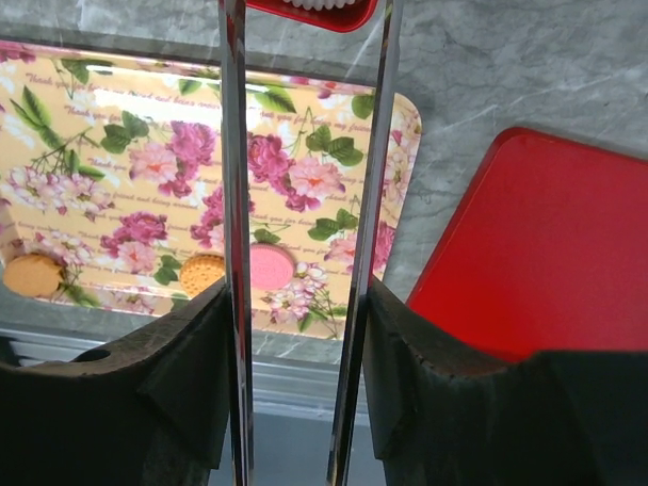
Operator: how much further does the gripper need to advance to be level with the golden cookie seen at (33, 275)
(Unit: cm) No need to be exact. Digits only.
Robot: 10
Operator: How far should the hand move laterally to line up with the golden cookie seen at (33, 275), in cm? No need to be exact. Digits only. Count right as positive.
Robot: -22
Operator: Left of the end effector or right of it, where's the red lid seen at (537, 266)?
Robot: right
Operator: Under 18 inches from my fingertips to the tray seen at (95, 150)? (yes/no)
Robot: Yes.
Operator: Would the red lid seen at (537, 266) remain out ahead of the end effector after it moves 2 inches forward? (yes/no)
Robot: Yes.
